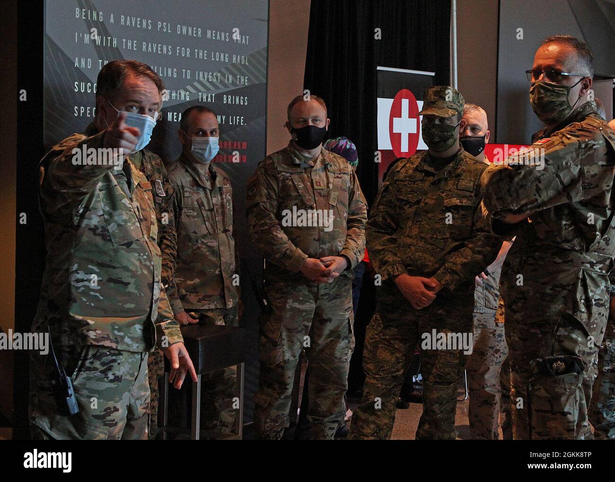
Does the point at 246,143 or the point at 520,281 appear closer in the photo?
the point at 520,281

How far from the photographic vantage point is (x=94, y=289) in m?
1.84

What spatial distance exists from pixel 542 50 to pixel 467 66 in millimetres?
3874

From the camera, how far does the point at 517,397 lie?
227 centimetres

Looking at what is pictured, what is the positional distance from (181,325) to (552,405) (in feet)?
5.97

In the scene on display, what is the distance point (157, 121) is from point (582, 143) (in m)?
2.22

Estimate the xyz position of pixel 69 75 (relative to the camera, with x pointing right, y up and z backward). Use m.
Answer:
(-1.16, 0.81, -3.08)

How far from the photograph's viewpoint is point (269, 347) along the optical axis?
3.30 meters

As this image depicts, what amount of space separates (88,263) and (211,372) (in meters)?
1.49

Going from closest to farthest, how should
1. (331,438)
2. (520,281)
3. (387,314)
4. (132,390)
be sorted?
(132,390) < (520,281) < (387,314) < (331,438)

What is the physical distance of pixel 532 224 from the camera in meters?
2.27

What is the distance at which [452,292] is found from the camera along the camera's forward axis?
2.73 metres

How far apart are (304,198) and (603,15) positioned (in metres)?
4.97

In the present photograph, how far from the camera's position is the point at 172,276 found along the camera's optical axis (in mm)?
3145

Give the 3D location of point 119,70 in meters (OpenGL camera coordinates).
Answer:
(-0.58, 0.52, -1.94)

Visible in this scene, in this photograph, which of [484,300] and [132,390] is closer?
[132,390]

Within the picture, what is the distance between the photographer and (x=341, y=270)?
3305 millimetres

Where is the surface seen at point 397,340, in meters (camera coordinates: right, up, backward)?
(0.39, -0.44, -2.76)

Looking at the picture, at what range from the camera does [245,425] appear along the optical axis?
381 cm

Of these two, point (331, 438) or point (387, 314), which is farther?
point (331, 438)

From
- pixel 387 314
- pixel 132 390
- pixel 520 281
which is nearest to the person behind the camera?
pixel 132 390

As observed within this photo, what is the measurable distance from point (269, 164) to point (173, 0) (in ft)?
3.48

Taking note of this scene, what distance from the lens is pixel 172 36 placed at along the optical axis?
138 inches
